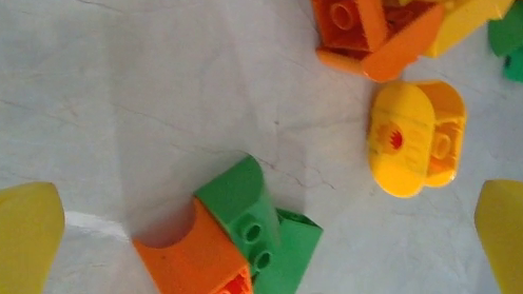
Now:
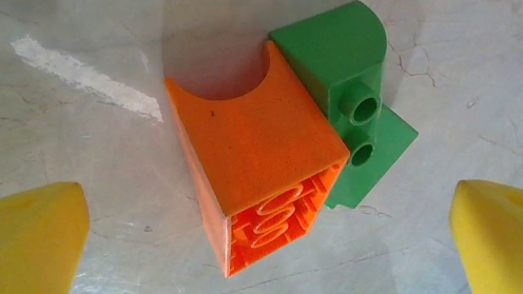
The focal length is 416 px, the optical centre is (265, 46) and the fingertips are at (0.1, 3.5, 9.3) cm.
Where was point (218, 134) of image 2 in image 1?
[168, 270]
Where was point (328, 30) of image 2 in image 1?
[229, 183]
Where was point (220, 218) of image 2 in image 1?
out of view
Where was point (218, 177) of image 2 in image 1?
out of view
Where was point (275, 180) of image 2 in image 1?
[202, 291]
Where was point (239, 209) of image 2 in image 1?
out of view
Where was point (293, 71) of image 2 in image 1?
[210, 216]
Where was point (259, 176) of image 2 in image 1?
[193, 291]
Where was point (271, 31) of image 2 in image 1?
[194, 191]
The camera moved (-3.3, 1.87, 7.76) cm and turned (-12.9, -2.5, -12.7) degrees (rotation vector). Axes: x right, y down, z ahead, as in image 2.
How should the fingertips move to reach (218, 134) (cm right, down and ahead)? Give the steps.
Same point in image 1: (168, 270)
Lens distortion: small
Corrected for the turn = (168, 270) rotated by (12.9, 2.5, 12.7) degrees = (161, 138)
Parallax in x = 161 - 218 = -57 px
Pixels from centre = 161 - 265 = -104 px
Depth = (focal length * move right - pixels from centre * move ahead) / parallax = (416 * (-3.3) - (-104) * 7.76) / (-57) = (-1372.8 - (-807.04)) / (-57) = -565.76 / (-57) = 9.9 cm
Right of the camera = (x - centre x) * depth / focal length = (218 - 265) * 9.9 / 416 = -1.1 cm
Down from the camera = (y - centre y) * depth / focal length = (134 - 46) * 9.9 / 416 = 2.1 cm
From the fingertips = (right, down, depth) - fingertips = (-1.1, 2.1, 9.9) - (0.1, 3.5, 9.3) = (-1.2, -1.4, 0.6) cm
Would the fingertips close on that exact spot? maybe
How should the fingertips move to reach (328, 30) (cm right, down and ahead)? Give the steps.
Same point in image 1: (229, 183)
Lens distortion: small
Corrected for the turn = (229, 183) rotated by (12.9, 2.5, 12.7) degrees = (231, 77)
Parallax in x = 231 - 328 = -97 px
Pixels from centre = 231 - 265 = -34 px
Depth = (focal length * move right - pixels from centre * move ahead) / parallax = (416 * (-3.3) - (-34) * 7.76) / (-97) = (-1372.8 - (-263.84)) / (-97) = -1108.96 / (-97) = 11.4 cm
Right of the camera = (x - centre x) * depth / focal length = (328 - 265) * 11.4 / 416 = 1.7 cm
Down from the camera = (y - centre y) * depth / focal length = (30 - 46) * 11.4 / 416 = -0.4 cm
From the fingertips = (right, down, depth) - fingertips = (1.7, -0.4, 11.4) - (0.1, 3.5, 9.3) = (1.6, -3.9, 2.1) cm
Would the fingertips close on that exact spot? no
